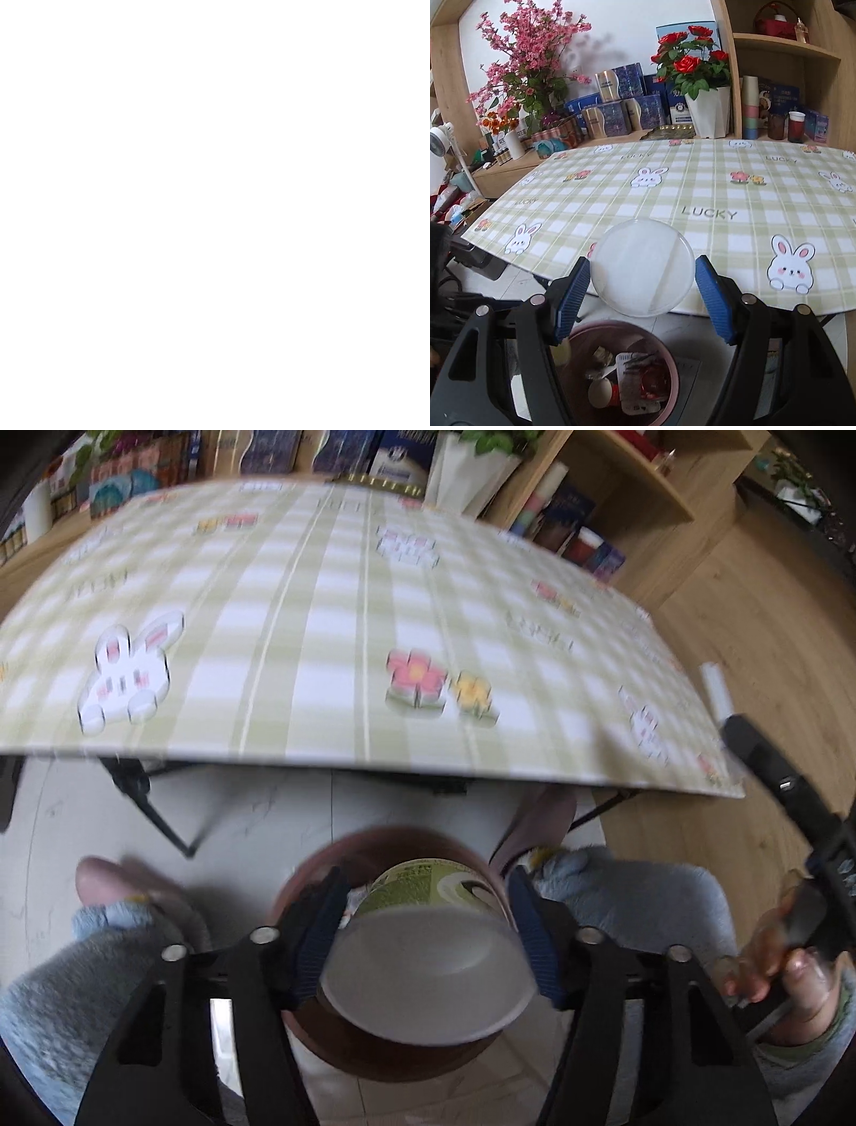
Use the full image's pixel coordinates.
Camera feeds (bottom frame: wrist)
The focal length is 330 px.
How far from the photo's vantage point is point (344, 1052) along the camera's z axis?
22.0 centimetres

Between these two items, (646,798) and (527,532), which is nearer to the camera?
(527,532)

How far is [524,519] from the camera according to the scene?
1.717 ft

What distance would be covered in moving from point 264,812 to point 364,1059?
0.510 m

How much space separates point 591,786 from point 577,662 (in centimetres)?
15.8

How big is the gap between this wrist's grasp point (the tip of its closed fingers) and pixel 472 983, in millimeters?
49

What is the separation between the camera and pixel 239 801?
59.9 centimetres

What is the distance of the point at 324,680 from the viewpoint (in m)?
0.182

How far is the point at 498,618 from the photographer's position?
0.290 meters

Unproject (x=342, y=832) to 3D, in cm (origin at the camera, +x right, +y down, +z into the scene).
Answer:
(-17.0, 9.6, 65.2)

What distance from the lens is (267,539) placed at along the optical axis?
234 mm

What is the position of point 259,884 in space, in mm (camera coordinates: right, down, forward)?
(-313, 188, 548)

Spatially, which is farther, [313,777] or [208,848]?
[313,777]

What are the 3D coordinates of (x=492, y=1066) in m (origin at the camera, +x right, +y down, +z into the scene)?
(0.144, 0.606, 0.509)

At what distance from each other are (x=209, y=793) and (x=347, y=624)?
1.807ft

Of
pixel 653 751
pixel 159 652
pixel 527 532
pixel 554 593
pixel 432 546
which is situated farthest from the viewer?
pixel 527 532

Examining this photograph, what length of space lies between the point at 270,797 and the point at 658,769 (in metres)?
0.664

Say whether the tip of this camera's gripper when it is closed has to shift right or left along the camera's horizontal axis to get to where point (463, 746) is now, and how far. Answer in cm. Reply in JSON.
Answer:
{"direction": "right", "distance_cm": 2.3}

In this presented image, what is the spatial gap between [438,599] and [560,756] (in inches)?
6.94

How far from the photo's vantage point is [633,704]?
0.330 m

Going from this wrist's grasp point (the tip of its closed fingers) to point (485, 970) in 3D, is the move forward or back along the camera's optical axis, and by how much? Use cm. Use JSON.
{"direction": "back", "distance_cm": 3.0}

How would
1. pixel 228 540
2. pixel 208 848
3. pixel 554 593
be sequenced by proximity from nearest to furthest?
1. pixel 228 540
2. pixel 554 593
3. pixel 208 848

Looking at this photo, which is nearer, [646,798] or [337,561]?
[337,561]

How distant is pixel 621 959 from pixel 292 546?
0.375m

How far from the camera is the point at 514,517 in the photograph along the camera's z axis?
491 millimetres

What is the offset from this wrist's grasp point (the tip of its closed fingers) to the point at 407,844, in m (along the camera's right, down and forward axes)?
(-0.018, 0.026, 0.208)

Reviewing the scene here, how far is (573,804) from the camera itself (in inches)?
26.52
